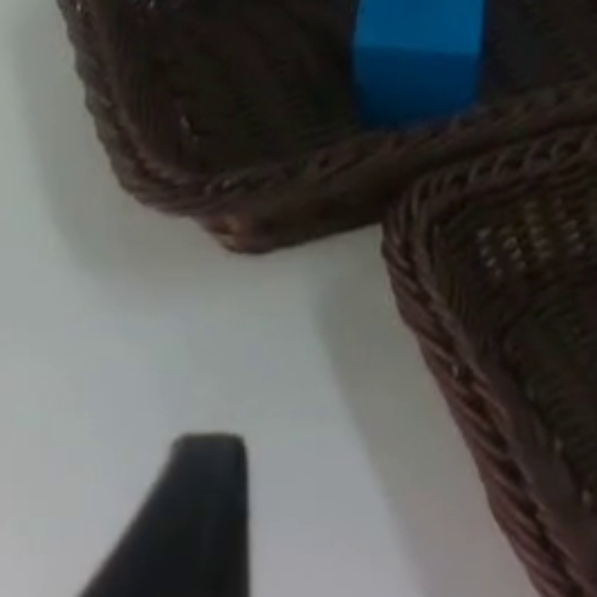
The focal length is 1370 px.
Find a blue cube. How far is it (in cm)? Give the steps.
Pixel: (425, 5)
Endpoints: (353, 42), (481, 42)
Apparent size = 481 - 353 = 128 px
Actual size ≈ 4.9 cm
Distance = focal length × actual size / apparent size = 1370 × 4.9 / 128 = 52.4 cm
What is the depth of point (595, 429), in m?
0.475
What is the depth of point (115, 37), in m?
0.547
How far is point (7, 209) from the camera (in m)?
0.574
